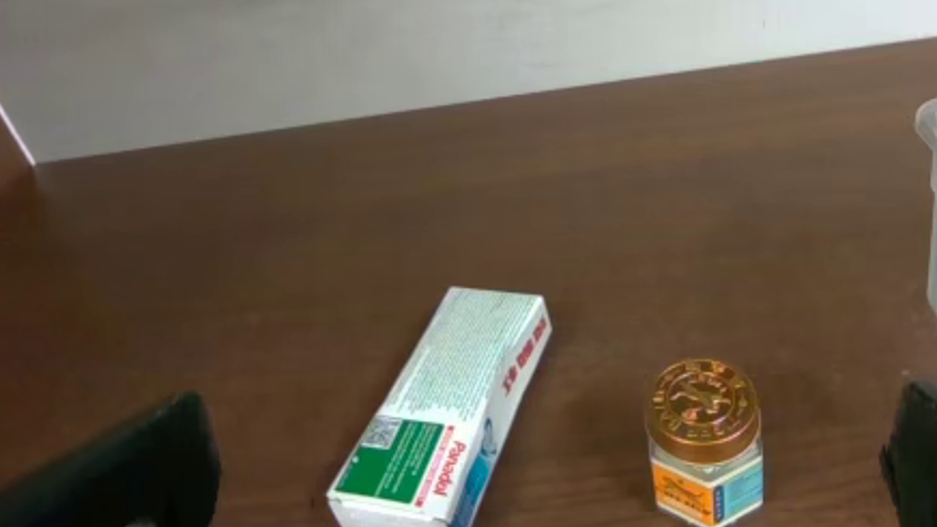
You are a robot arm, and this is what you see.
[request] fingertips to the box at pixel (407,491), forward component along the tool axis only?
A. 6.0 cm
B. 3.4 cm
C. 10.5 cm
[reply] C.
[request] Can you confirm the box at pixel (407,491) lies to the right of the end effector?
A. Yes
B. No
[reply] B.
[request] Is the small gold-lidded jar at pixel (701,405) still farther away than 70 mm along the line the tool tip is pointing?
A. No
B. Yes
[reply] B.
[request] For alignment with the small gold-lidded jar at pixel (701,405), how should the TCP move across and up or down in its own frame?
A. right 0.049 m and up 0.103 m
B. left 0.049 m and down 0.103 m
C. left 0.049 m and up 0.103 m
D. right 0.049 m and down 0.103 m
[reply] D.
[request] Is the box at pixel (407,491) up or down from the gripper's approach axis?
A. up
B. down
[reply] B.
